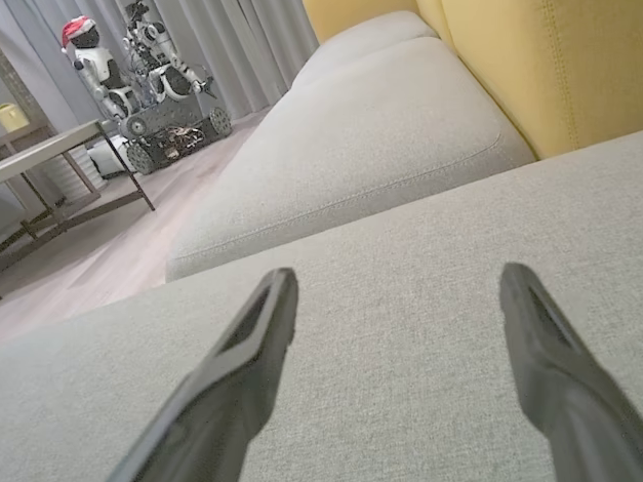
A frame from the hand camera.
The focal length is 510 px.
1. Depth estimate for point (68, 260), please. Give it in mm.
2365 mm
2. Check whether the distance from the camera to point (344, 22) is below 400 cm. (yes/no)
yes
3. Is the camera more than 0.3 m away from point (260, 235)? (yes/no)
yes
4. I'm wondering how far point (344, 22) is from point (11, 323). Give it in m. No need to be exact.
2.16 m
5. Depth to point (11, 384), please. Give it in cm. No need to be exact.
50 cm
